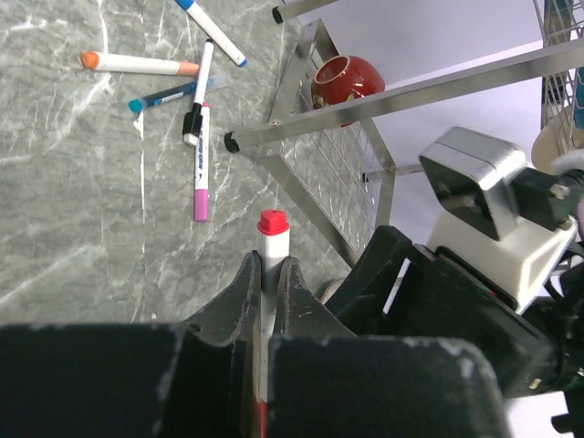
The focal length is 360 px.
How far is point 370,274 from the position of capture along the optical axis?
0.623 ft

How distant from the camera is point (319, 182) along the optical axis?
606 mm

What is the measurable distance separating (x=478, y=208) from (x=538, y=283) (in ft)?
0.151

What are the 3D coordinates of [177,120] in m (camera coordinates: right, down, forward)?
(-0.108, -0.096, 0.340)

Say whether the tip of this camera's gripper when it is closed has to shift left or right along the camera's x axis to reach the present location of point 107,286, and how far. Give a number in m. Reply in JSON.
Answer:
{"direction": "left", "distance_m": 0.129}

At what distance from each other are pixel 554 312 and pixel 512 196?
0.291 ft

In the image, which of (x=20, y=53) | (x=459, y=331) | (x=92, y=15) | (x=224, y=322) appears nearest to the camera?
(x=224, y=322)

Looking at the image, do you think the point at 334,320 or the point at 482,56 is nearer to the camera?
the point at 334,320

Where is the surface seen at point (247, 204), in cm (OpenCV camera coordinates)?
(-5.1, -1.9, 42.2)

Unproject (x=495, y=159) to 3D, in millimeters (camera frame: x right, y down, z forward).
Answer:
(83, -25, 144)

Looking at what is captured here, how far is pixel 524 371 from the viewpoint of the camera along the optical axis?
13.0cm

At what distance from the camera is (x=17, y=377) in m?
0.031

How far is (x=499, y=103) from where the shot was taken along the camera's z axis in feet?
2.405

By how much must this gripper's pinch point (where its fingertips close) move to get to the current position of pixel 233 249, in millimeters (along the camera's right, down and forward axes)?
(-57, 13, 240)

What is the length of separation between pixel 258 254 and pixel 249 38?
0.417 meters

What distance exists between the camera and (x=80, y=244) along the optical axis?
247 millimetres

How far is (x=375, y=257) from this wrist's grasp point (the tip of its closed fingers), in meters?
0.067

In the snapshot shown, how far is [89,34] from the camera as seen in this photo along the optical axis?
0.271 meters

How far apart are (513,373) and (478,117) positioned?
749 millimetres

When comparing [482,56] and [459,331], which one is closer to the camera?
[459,331]

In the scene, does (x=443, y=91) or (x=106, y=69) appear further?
(x=443, y=91)

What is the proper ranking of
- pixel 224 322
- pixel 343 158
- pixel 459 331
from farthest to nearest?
pixel 343 158 → pixel 459 331 → pixel 224 322

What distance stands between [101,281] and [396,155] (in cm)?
71.6

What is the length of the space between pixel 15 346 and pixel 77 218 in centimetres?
24.7

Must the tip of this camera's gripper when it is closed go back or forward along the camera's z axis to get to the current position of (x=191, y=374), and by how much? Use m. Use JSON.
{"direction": "back", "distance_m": 0.108}

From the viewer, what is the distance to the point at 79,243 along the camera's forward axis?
247 mm

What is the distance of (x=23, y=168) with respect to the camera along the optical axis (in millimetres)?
222
